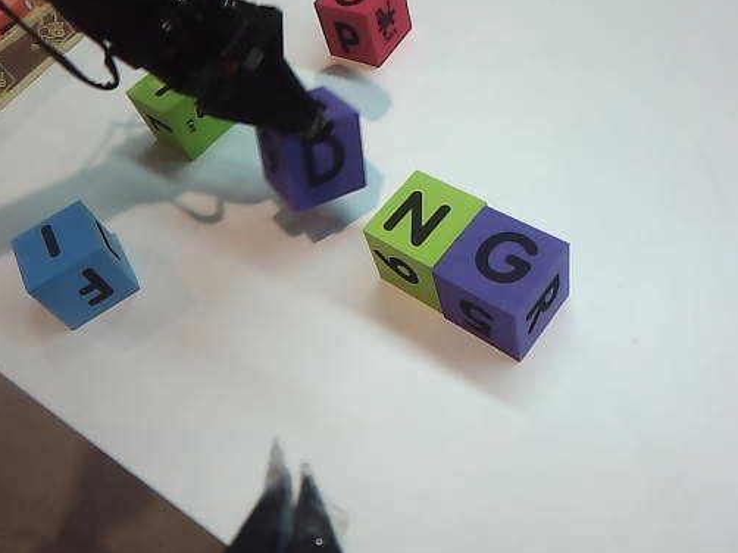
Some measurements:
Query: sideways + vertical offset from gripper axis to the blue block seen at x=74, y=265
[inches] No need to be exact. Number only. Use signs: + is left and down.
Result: [+7, +6]
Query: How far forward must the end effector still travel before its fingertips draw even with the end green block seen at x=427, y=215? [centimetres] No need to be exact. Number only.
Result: 25
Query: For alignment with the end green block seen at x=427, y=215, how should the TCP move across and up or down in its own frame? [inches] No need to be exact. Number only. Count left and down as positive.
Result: [-2, +4]
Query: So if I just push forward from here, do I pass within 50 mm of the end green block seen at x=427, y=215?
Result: No.
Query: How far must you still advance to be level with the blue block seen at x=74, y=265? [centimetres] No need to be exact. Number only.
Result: 27
